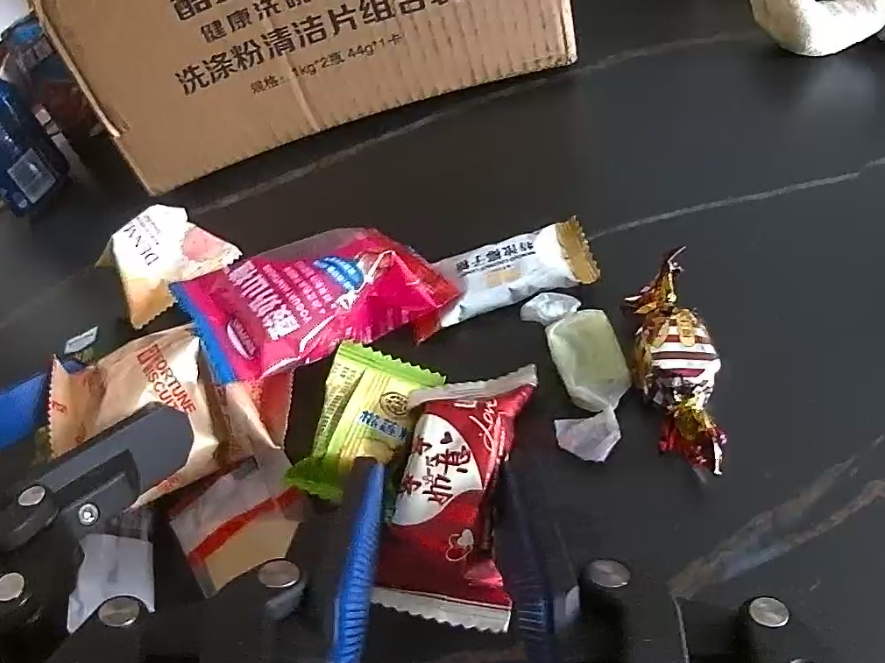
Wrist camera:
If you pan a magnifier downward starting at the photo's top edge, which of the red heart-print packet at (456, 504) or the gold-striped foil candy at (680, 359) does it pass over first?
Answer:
The gold-striped foil candy
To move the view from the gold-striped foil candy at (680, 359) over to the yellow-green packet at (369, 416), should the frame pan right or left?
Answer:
Left
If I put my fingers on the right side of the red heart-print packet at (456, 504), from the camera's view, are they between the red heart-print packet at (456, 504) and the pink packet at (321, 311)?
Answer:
No
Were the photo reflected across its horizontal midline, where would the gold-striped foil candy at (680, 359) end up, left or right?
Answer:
Right
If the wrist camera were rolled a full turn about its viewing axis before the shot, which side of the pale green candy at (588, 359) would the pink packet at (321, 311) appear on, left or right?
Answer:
Left
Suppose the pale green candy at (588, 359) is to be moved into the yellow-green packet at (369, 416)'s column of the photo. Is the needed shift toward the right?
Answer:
No
